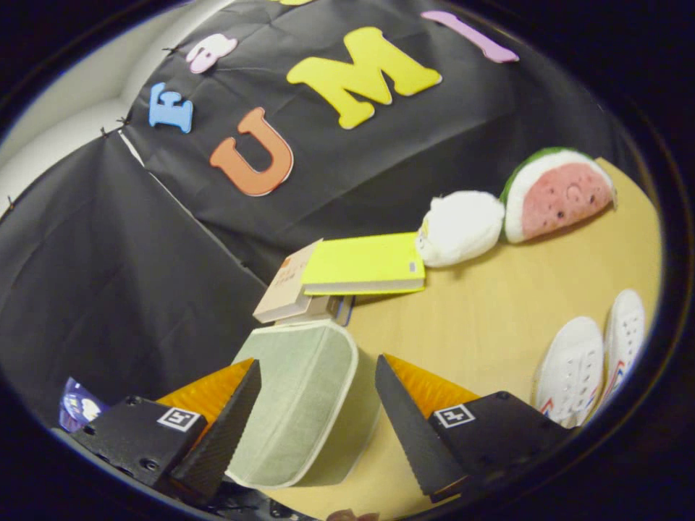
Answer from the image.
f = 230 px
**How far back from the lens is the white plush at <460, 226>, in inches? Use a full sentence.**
In this image, the depth of the white plush at <460, 226> is roughly 14.7 inches.

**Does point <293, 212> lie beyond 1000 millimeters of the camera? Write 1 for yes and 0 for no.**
0

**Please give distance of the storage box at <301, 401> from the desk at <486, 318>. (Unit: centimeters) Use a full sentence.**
A string stretched from the storage box at <301, 401> to the desk at <486, 318> would measure 29.5 centimeters.

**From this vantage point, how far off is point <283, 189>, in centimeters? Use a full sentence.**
The camera is separated from point <283, 189> by 72.7 centimeters.

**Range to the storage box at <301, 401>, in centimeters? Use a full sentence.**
The storage box at <301, 401> is at a depth of 18.8 centimeters.

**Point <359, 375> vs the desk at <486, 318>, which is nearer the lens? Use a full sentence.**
Of point <359, 375> and the desk at <486, 318>, nearest the camera position is point <359, 375>.

